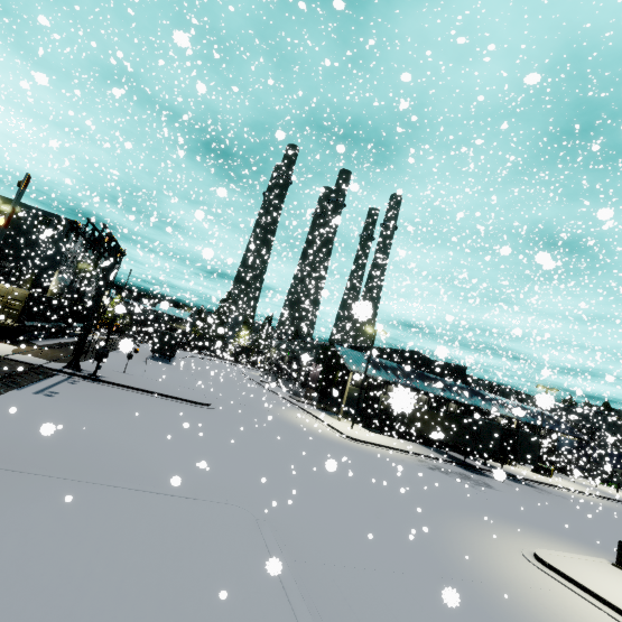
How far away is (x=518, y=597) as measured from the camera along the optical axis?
11.0m

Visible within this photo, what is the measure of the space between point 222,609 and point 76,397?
15.9 metres

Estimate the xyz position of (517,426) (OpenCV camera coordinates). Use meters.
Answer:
(34.57, 19.63, 62.02)

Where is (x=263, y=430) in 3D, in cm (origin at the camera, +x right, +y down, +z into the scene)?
(-312, 794, 2353)

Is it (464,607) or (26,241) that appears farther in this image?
(26,241)

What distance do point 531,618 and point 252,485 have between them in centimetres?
903

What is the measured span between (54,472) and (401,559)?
10.3 metres

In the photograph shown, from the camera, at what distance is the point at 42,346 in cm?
2905

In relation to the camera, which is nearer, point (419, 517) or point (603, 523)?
point (419, 517)

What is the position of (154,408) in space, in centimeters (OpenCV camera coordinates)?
(-923, 580, 2080)

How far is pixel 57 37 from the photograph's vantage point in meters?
10.5

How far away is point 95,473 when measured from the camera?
10.7 m

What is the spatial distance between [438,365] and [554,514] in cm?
2622

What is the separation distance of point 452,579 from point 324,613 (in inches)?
209

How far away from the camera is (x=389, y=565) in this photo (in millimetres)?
10599

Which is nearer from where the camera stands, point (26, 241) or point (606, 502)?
point (606, 502)

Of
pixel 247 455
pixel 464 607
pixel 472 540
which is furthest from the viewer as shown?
pixel 247 455

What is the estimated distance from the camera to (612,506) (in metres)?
36.1

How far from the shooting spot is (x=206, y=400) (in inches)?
1057

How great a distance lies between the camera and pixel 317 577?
8.86m

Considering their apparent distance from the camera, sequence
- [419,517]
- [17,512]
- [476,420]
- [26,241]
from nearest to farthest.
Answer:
[17,512], [419,517], [476,420], [26,241]

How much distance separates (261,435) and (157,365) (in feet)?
72.7

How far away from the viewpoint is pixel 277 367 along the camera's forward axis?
63089mm
